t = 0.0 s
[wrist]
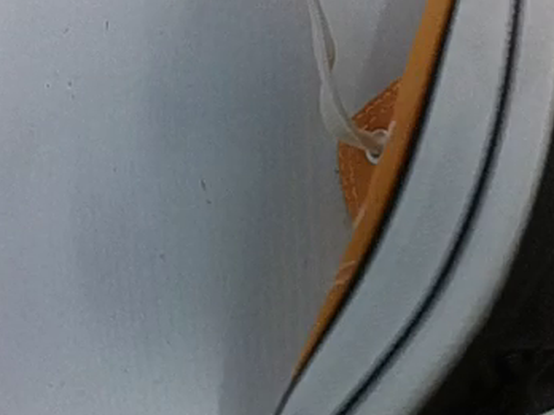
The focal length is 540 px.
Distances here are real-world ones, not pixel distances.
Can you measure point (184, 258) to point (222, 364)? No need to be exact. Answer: 0.03 meters.
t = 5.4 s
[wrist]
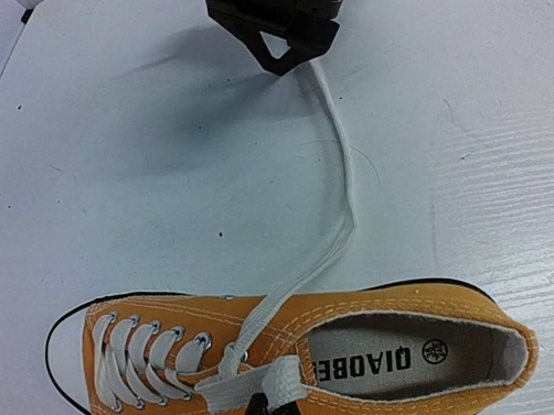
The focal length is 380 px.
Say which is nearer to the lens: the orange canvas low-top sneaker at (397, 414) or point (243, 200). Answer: The orange canvas low-top sneaker at (397, 414).
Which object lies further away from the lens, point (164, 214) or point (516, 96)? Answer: Point (164, 214).
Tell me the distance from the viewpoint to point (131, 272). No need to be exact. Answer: 0.23 meters.
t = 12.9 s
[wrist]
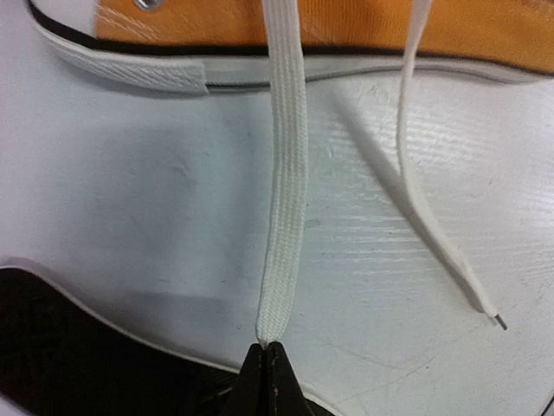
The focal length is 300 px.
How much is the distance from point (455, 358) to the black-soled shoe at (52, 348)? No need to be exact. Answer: 0.21 meters.
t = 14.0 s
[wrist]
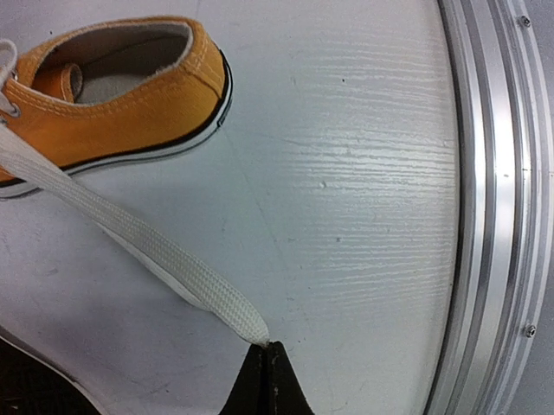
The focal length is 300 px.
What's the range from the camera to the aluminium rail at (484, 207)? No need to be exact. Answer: 0.15 meters.
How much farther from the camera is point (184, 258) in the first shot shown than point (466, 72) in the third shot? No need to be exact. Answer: 0.06 meters.
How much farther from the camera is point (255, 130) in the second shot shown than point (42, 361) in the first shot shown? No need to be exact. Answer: 0.06 meters.
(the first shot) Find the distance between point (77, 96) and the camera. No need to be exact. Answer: 0.17 meters.
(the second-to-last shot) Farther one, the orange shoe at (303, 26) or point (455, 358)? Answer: Point (455, 358).
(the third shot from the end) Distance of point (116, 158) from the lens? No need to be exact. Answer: 0.27 meters.
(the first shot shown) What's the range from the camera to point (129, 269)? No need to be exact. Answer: 0.17 meters.
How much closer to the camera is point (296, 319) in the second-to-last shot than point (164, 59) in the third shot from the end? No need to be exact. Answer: 0.17 meters.
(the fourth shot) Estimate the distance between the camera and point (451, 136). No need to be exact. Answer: 0.16 meters.
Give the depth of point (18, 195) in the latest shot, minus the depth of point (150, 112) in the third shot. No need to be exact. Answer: 0.05 meters.
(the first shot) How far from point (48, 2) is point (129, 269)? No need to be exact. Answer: 0.10 meters.
